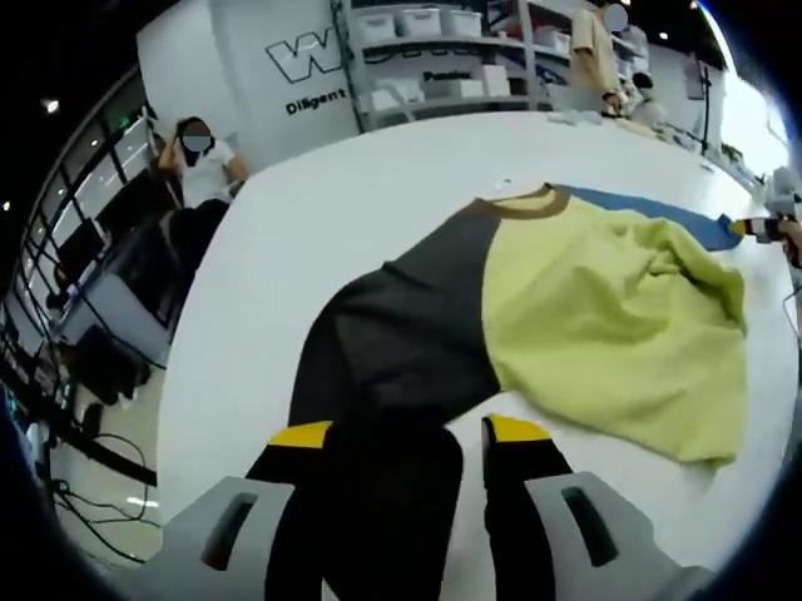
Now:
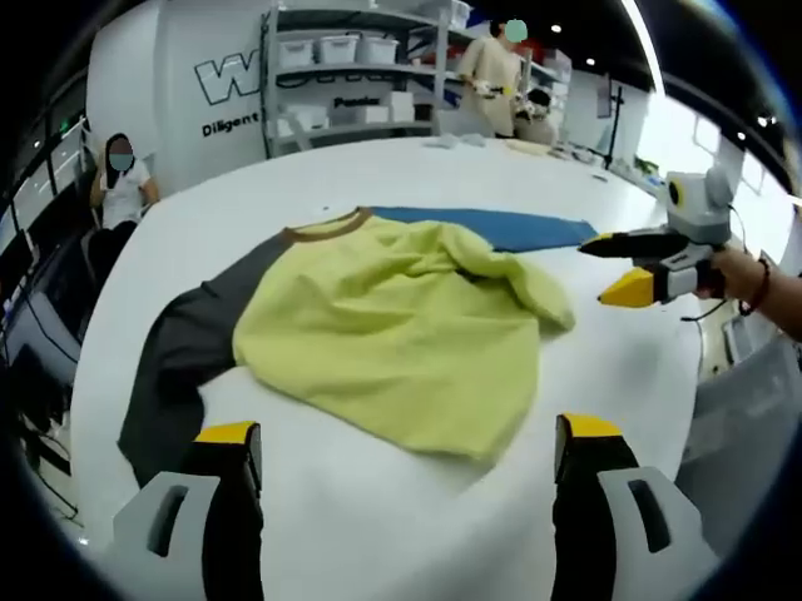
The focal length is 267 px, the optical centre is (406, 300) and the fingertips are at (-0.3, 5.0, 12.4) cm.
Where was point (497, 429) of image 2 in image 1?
[739, 433]
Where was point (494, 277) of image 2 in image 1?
[712, 283]
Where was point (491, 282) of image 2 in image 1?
[709, 288]
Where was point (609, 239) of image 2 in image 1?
out of view
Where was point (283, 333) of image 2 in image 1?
[550, 343]
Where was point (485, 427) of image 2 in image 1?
[735, 432]
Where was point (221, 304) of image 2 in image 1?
[437, 298]
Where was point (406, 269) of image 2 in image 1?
[649, 267]
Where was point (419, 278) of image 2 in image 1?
[659, 278]
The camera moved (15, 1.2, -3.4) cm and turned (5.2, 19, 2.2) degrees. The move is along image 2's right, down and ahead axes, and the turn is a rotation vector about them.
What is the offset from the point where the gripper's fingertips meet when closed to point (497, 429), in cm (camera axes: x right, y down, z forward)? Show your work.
In image 1: (739, 433)
Lens distortion: too large to triangulate
Estimated depth: about 16.2 cm
Right of the camera: about 6.3 cm
Down from the camera: about 9.0 cm
Offset = (right, down, depth) - fingertips = (6.3, 9.0, 16.2) - (-0.3, 5.0, 12.4) = (6.6, 4.0, 3.8) cm
Between the fingers? no
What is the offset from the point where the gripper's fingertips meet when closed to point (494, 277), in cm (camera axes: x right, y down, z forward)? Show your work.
In image 1: (712, 283)
Lens distortion: too large to triangulate
Estimated depth: about 24.2 cm
Right of the camera: about 8.3 cm
Down from the camera: about -2.2 cm
Offset = (right, down, depth) - fingertips = (8.3, -2.2, 24.2) - (-0.3, 5.0, 12.4) = (8.6, -7.2, 11.8) cm
Between the fingers? no
